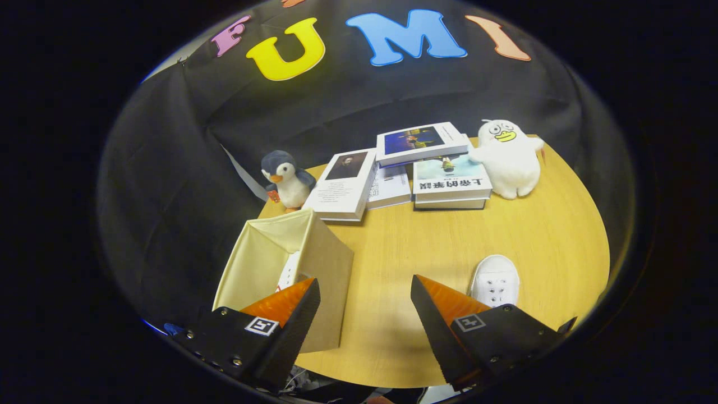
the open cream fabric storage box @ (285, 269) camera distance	0.410 m
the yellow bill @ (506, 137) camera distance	0.277 m
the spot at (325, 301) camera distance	0.254 m
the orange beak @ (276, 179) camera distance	0.458 m
